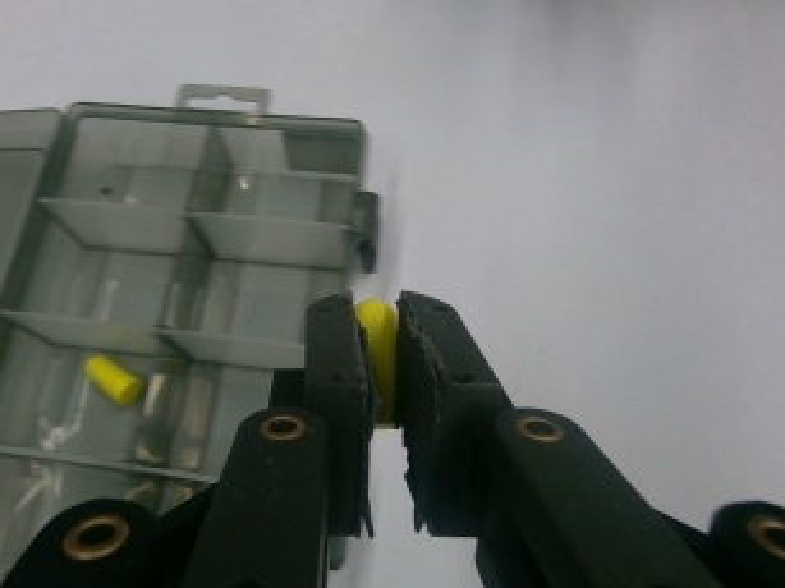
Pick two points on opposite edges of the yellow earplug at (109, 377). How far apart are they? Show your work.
True size: about 2.5 cm
Edges: (88, 363), (136, 397)
Apparent size = sqrt((136 - 88)^2 + (397 - 363)^2) = 59 px
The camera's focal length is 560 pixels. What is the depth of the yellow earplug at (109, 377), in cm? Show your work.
Depth = focal length * true size / apparent size = 560 * 2.5 / 59 = 23.7 cm
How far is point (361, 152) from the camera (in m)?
0.227
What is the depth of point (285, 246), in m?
0.236
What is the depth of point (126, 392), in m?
0.229
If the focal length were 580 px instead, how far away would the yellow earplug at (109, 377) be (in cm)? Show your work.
Depth = focal length * true size / apparent size = 580 * 2.5 / 59 = 24.6 cm
